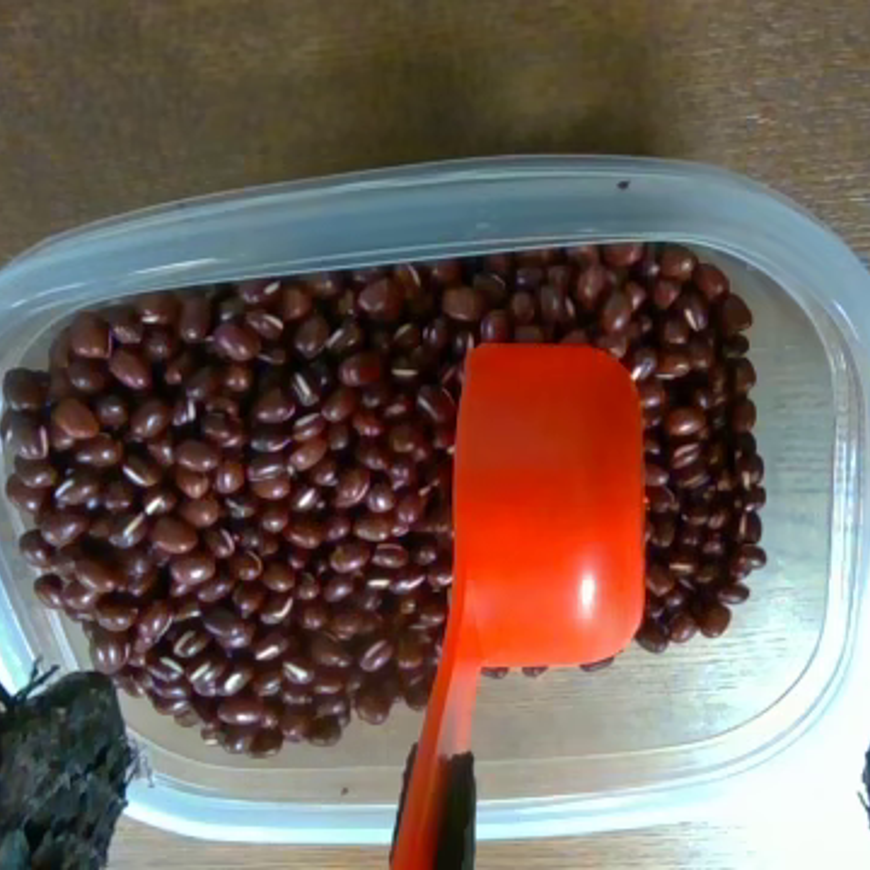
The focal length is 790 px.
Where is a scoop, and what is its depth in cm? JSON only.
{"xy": [549, 424], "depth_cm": 12.5}
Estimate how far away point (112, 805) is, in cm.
9.2
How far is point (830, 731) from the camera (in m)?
0.139
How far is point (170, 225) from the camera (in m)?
0.116
